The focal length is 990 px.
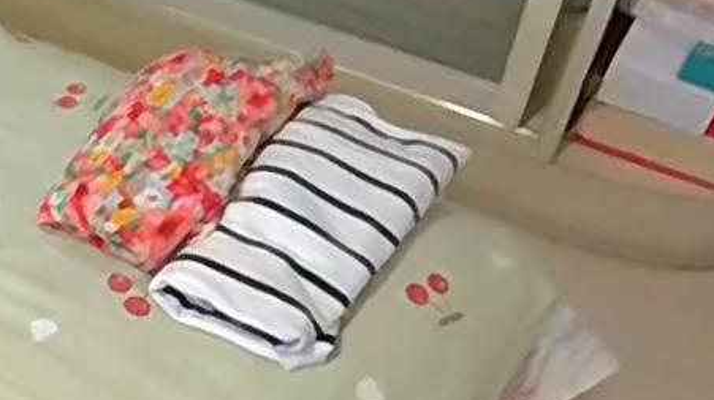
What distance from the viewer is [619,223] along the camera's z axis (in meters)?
1.74

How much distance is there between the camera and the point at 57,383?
67.3cm

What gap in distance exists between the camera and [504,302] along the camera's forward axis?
886mm

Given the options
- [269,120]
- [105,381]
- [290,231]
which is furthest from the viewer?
[269,120]

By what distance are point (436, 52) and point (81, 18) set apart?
66.1 cm

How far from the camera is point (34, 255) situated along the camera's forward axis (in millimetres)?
758

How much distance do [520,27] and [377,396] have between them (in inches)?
35.98

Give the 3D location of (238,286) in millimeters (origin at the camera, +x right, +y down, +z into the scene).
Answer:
(-87, 64, 720)

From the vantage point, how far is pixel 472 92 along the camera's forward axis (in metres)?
1.65

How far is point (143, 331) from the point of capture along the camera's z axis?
0.72 m

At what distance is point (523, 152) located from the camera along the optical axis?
1.68 metres

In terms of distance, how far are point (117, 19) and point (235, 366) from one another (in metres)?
1.23

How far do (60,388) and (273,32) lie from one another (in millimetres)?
1181

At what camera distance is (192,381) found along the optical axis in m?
0.70

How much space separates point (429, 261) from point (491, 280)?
0.219 feet

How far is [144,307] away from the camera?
2.421 feet

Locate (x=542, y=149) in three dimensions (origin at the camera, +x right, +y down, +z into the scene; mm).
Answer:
(285, -79, 1679)

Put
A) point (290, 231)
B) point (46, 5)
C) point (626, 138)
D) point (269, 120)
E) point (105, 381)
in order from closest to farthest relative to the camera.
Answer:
point (105, 381) → point (290, 231) → point (269, 120) → point (626, 138) → point (46, 5)

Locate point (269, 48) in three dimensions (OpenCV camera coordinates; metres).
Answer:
(-0.159, -0.273, 1.791)

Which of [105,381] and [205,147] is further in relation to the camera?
[205,147]

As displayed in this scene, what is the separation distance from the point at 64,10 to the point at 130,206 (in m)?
1.22

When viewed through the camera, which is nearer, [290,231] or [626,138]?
[290,231]
